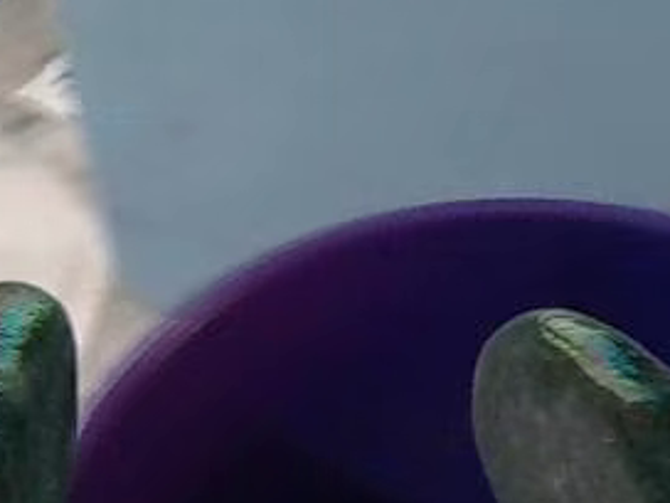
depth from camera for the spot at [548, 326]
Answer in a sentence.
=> The picture puts the spot at [548, 326] at a depth of 3.8 inches.
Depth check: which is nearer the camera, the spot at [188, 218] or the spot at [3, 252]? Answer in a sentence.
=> Of the spot at [188, 218] and the spot at [3, 252], the camera is closer to the spot at [188, 218].
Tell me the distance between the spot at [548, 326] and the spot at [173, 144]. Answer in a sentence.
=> The distance of the spot at [548, 326] from the spot at [173, 144] is about 13.1 inches.
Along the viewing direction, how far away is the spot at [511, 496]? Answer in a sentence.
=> Looking through the camera, the spot at [511, 496] is about 3.9 inches away.
